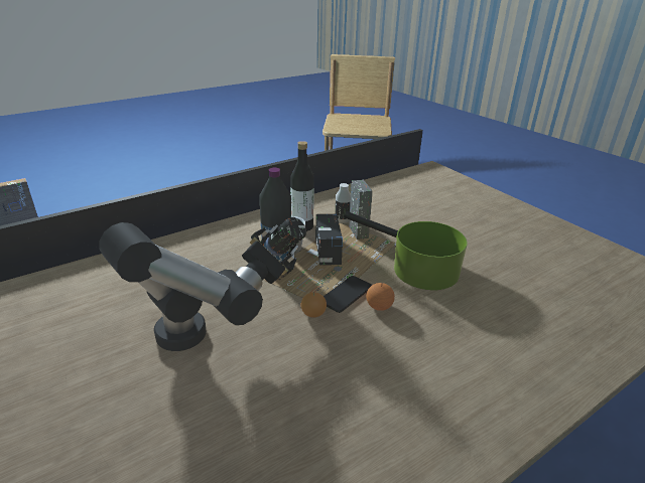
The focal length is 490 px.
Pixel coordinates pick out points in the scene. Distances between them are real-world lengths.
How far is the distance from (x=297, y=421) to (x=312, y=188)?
803 millimetres

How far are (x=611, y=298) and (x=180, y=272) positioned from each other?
1167mm

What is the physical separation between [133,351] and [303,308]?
1.380 feet

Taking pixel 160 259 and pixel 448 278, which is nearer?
pixel 160 259

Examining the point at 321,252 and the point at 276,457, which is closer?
the point at 276,457

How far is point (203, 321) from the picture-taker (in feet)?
3.941

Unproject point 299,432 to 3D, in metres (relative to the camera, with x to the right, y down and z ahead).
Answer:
(-0.045, 0.382, 0.977)

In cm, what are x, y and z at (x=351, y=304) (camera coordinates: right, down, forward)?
(7.8, 17.0, 132.0)

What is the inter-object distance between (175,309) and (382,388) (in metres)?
0.494

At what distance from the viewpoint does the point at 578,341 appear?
122.0 centimetres

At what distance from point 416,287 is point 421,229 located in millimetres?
204

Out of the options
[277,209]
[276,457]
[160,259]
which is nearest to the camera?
[276,457]

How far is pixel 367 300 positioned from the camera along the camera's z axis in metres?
1.296

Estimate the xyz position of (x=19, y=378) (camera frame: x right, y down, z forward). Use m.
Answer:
(-0.669, 0.304, 1.079)

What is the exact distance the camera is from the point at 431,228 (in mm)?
1503

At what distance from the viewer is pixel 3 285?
4.477ft

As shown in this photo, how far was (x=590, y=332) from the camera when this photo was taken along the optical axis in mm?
1250

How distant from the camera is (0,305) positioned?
1.290 metres

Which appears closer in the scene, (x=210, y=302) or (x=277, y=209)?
(x=210, y=302)

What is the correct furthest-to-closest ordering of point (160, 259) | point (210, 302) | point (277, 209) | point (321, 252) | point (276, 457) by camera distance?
1. point (321, 252)
2. point (277, 209)
3. point (210, 302)
4. point (160, 259)
5. point (276, 457)

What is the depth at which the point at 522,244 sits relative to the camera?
161.5cm

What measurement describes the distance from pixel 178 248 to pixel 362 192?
60.6cm

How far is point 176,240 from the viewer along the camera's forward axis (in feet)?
5.198
